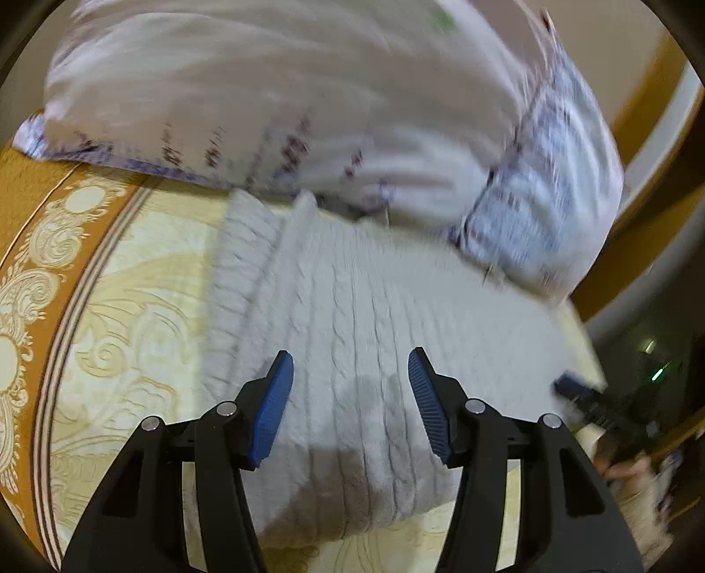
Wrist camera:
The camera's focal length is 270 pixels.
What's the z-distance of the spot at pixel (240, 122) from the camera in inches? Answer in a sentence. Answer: The camera is separated from the spot at pixel (240, 122) by 6.0 in.
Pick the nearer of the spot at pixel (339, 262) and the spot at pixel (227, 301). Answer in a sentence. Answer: Looking at the spot at pixel (339, 262) and the spot at pixel (227, 301), the camera sits closer to the spot at pixel (227, 301).
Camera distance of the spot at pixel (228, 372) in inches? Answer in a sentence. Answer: The spot at pixel (228, 372) appears at a camera distance of 4.4 in.
